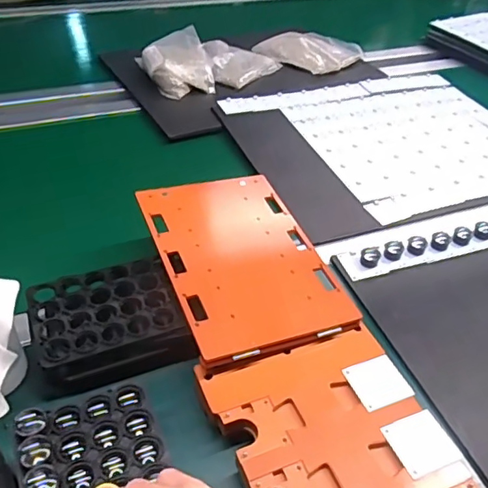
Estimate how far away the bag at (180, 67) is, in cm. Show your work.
Endpoints: (183, 28), (213, 93)
Real size ≈ 13.1 cm
Size in pixels = √((213 − 183)² + (93 − 28)²) = 72 px
Focal length ≈ 520 px
Depth = focal length × real size / size in pixels = 520 × 13.1 / 72 = 94.6 cm
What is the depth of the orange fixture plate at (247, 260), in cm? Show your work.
Endpoints: (214, 181), (283, 351)
Real size ≈ 19.1 cm
Size in pixels = √((283 − 214)² + (351 − 181)²) = 183 px
Depth = focal length × real size / size in pixels = 520 × 19.1 / 183 = 54.3 cm
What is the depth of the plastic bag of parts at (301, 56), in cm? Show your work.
Endpoints: (252, 48), (362, 56)
Real size ≈ 22.8 cm
Size in pixels = √((362 − 252)² + (56 − 48)²) = 110 px
Depth = focal length × real size / size in pixels = 520 × 22.8 / 110 = 107.8 cm
